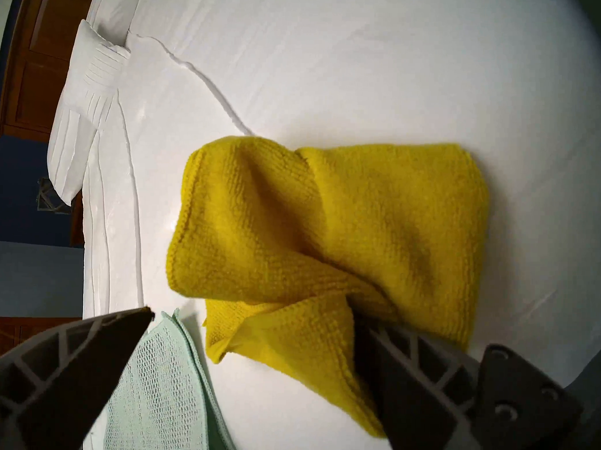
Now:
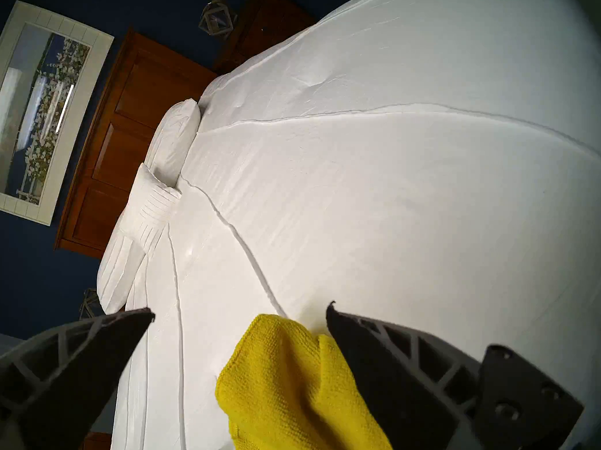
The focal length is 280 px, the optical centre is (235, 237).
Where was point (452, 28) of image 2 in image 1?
out of view
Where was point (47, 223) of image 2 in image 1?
out of view
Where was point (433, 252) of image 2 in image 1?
[470, 17]
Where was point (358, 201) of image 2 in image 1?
out of view
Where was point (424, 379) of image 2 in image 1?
on the gripper
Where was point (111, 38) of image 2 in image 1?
out of view
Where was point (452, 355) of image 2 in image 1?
on the gripper
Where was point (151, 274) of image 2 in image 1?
[103, 150]
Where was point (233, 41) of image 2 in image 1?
out of view
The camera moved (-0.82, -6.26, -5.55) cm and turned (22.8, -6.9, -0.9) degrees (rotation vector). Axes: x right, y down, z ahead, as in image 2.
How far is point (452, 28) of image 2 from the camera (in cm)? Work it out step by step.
Same point in image 1: out of view, so can't triangulate
Depth by eye ≈ 20.3 cm
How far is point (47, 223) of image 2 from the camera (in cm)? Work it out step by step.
Same point in image 1: out of view, so can't triangulate
Depth by eye ≈ 203.4 cm
